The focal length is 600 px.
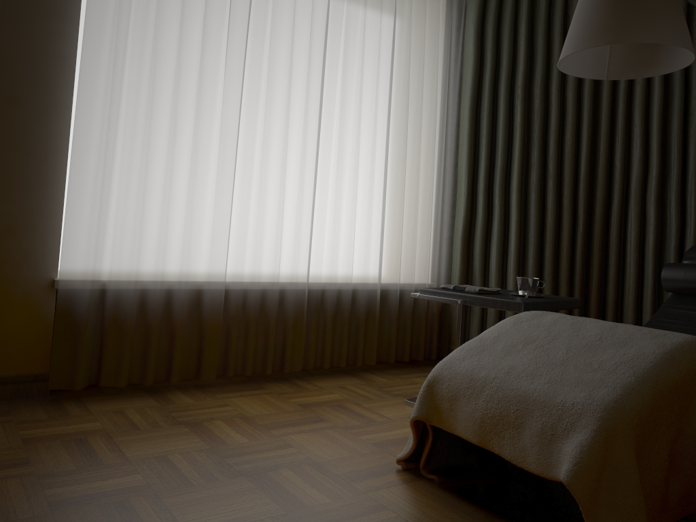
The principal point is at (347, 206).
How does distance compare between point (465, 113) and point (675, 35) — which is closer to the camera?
point (675, 35)

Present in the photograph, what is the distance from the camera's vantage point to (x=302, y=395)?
8.86 feet

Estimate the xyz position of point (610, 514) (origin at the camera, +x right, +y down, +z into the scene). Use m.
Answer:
(0.59, 0.69, 1.35)

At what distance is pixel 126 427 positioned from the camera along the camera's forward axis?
7.03 ft

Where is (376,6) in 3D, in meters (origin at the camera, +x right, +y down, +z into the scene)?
(0.16, -1.11, 3.34)

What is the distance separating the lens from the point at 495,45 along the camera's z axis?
3.58 m

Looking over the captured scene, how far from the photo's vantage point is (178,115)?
2.67 m

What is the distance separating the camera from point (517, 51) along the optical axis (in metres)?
3.56

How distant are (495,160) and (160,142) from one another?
192cm

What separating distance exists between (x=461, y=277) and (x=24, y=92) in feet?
8.00

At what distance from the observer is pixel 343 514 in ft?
5.16

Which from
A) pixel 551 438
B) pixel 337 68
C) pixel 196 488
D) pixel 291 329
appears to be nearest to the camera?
pixel 551 438

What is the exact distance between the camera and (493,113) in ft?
11.9

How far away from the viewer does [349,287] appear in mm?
3177

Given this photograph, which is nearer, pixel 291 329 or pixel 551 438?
pixel 551 438

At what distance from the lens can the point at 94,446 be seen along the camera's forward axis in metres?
1.94

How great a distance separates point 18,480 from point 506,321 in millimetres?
1525

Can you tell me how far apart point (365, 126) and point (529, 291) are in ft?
4.20

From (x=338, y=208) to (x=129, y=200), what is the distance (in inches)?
41.9

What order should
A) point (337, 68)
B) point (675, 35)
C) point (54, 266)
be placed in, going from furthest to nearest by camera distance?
1. point (337, 68)
2. point (54, 266)
3. point (675, 35)

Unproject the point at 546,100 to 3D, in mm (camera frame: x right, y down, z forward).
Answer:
(1182, -637, 3581)

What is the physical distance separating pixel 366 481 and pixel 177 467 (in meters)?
0.57

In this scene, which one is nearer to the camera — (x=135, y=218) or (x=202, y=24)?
(x=135, y=218)
